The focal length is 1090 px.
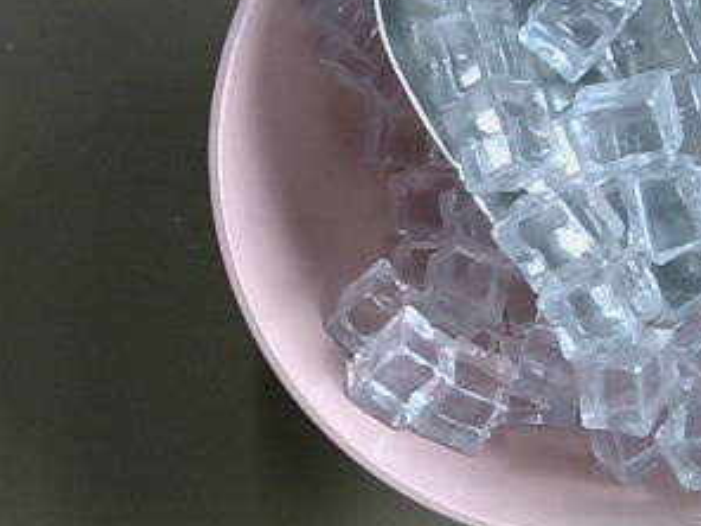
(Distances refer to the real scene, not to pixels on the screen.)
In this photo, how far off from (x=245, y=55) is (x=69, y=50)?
0.122m

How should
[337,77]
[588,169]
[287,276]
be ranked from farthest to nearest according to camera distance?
[337,77], [287,276], [588,169]

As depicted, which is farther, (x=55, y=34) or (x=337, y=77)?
(x=55, y=34)

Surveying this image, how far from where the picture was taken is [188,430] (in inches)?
14.75

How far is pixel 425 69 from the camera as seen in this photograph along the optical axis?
280mm

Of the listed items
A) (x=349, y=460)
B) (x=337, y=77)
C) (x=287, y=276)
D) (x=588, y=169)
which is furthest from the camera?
(x=349, y=460)

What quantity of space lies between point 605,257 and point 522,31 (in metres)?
0.062

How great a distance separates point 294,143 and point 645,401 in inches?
4.85

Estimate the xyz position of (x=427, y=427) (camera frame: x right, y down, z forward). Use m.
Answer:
(0.022, 0.046, 0.307)

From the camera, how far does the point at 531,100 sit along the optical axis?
28.0cm

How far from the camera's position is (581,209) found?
27.9 centimetres

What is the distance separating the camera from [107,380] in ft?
1.238

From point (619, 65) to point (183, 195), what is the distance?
16.2cm

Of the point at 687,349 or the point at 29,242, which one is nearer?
the point at 687,349

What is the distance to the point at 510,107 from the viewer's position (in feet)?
0.918

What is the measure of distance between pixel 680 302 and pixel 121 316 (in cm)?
18.9

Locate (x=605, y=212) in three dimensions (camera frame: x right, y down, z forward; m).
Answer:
(0.065, -0.013, 0.278)

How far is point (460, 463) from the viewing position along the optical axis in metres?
0.305

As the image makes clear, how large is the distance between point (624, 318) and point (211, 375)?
152 mm

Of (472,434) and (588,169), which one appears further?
(472,434)

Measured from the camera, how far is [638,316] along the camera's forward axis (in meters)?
0.284

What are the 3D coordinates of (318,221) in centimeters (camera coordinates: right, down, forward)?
(-1.0, -1.3, 33.2)

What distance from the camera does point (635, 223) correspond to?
0.909ft
